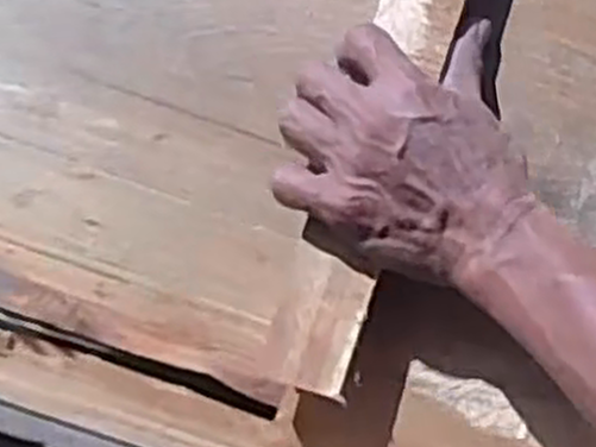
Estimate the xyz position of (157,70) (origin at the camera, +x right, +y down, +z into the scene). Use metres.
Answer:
(-0.072, -0.081, 0.518)

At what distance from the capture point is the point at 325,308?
0.453 meters

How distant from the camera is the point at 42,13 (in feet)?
1.733

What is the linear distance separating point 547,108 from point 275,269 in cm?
16.4

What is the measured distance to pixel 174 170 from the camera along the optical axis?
50.9 centimetres

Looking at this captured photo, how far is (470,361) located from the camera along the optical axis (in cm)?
47.6

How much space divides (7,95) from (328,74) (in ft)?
0.592

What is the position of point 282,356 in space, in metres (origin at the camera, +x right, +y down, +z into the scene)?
(-0.005, 0.061, 0.455)

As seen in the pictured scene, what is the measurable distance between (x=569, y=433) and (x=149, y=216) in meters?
0.239

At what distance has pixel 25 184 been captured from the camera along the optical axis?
517mm

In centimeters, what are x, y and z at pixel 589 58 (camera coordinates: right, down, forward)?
(15.4, -8.7, 48.4)

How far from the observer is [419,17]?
467mm

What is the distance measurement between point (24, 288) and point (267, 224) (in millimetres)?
124

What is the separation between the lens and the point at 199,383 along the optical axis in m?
0.496

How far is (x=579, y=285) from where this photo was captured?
1.259 feet

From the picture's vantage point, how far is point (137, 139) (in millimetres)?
513
